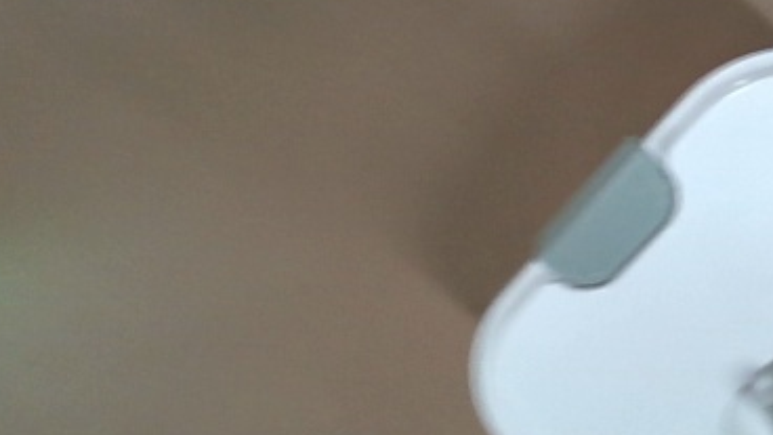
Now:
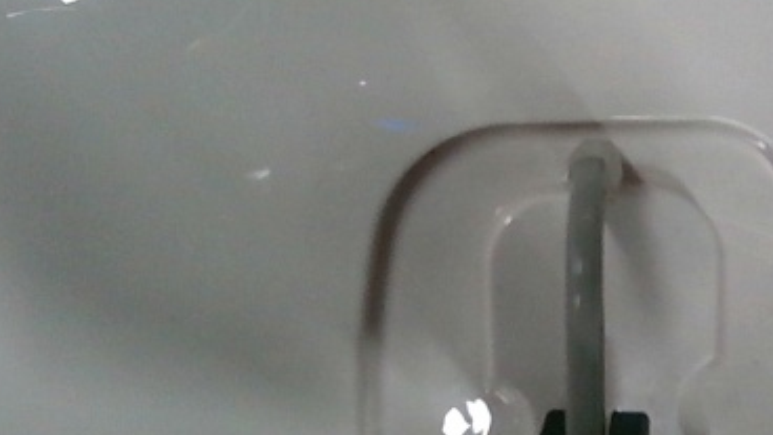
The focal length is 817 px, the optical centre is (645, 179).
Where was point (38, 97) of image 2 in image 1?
out of view
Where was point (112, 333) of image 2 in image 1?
out of view
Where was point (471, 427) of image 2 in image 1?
out of view
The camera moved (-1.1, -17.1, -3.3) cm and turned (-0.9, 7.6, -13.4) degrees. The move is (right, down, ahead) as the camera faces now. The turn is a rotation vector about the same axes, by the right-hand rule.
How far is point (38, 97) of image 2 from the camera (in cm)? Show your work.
Same point in image 1: out of view, so can't triangulate
Depth ≈ 14.7 cm
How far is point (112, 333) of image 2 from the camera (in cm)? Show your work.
Same point in image 1: out of view, so can't triangulate
Depth ≈ 15.6 cm
